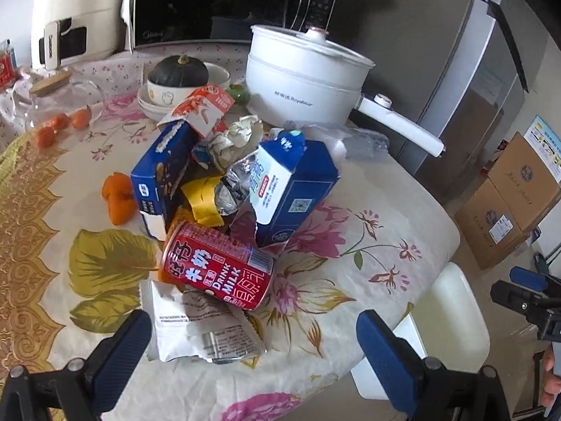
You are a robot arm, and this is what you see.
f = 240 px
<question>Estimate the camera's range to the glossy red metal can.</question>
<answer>It's roughly 7.0 inches from the lens.</answer>
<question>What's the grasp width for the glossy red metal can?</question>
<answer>It measures about 1.8 inches.</answer>
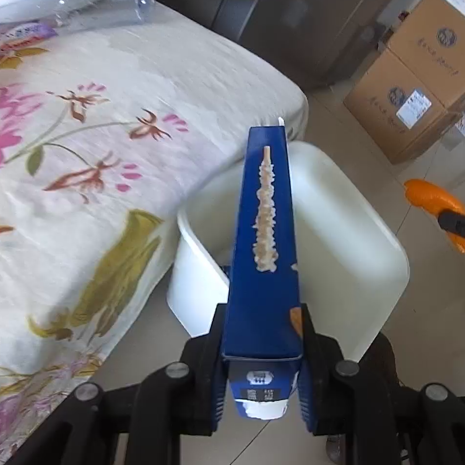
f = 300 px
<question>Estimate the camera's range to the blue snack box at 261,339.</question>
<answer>It's roughly 3.5 inches from the lens.</answer>
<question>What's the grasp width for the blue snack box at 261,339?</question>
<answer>It measures about 0.9 inches.</answer>
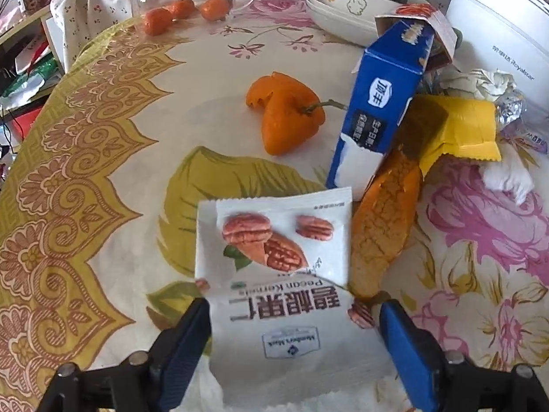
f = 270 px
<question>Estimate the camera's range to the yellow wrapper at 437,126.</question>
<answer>It's roughly 4.7 inches from the lens.</answer>
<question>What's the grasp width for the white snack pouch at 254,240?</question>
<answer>It measures about 1.4 inches.</answer>
